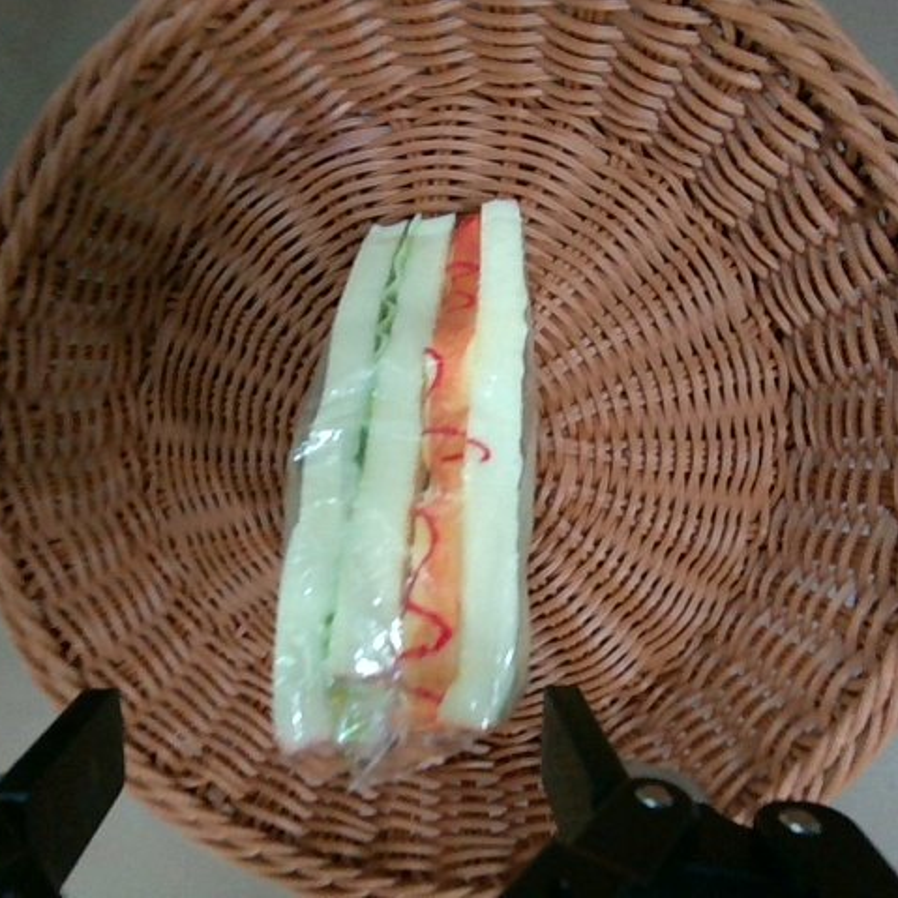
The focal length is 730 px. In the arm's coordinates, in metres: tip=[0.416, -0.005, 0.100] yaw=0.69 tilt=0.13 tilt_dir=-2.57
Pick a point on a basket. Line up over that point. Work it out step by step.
Basket: at (722, 374)
Spot straight below the gripper: (372, 690)
Error right in the image ≈ 0.097 m
Error up in the image ≈ 0.067 m
Image right, in the arm's axes = (cos(yaw), sin(yaw)) = (cos(0.69), sin(0.69)) = (0.771, 0.637)
Image up, in the arm's axes = (-sin(yaw), cos(yaw)) = (-0.637, 0.771)
Move = error right × image right + error up × image up = 0.097 × (0.771, 0.637) + 0.067 × (-0.637, 0.771) = (0.032, 0.113) m
Target = tip + move = (0.416, -0.005) + (0.032, 0.113) = (0.448, 0.108) m
Distance to move = √(0.032² + 0.113²) = 0.117 m
Lined up to begin with (within 0.02 m)? 0.117 ≥ 0.02, so no
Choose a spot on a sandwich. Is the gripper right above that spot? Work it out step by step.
Sandwich: at (413, 486)
Spot straight below the gripper: (372, 690)
Error right in the image ≈ 0.009 m
Error up in the image ≈ 0.046 m
Image right, in the arm's axes = (cos(yaw), sin(yaw)) = (cos(0.69), sin(0.69)) = (0.771, 0.637)
Image up, in the arm's axes = (-sin(yaw), cos(yaw)) = (-0.637, 0.771)
Move = error right × image right + error up × image up = 0.009 × (0.771, 0.637) + 0.046 × (-0.637, 0.771) = (-0.022, 0.041) m
Target = tip + move = (0.416, -0.005) + (-0.022, 0.041) = (0.394, 0.036) m
Distance to move = √((-0.022)² + 0.041²) = 0.047 m
Lined up (within 0.02 m)? 0.047 ≥ 0.02, so no
